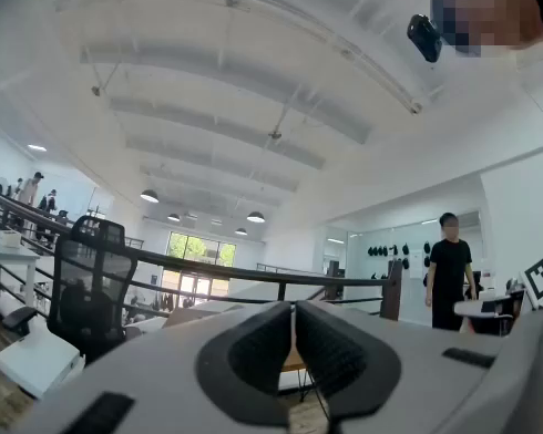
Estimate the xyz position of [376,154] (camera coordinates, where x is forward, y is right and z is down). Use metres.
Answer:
(2.485, 1.811, -1.119)

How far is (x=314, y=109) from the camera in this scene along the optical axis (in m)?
2.349

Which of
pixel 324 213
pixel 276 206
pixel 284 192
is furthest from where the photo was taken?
pixel 276 206

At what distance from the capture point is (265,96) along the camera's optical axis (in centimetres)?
231.2

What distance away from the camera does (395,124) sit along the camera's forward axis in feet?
7.040

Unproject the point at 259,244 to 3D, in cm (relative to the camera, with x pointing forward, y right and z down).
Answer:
(656.7, -47.0, 107.6)

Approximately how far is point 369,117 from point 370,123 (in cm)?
14.6

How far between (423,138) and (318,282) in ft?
7.886

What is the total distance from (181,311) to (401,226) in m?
4.680

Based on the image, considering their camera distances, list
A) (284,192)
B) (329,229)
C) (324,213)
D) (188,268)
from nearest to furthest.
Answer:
(188,268) < (324,213) < (329,229) < (284,192)

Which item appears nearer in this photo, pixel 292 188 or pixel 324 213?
pixel 324 213

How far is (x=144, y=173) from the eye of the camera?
4973mm

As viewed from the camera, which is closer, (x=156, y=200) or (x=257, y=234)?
(x=156, y=200)

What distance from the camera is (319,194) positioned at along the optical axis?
4.039 m

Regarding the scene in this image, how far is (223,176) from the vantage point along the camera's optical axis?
17.007ft

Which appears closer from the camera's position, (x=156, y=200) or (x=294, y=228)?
(x=156, y=200)

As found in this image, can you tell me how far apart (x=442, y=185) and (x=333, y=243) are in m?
3.494

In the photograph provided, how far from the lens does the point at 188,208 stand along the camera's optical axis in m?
6.396

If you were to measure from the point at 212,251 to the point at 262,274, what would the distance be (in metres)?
5.426

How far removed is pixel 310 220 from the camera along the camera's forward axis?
419.6 cm

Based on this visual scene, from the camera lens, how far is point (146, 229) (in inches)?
232.16

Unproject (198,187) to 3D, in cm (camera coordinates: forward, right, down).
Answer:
(550.7, -248.5, -99.9)

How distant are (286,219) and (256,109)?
3.615 metres
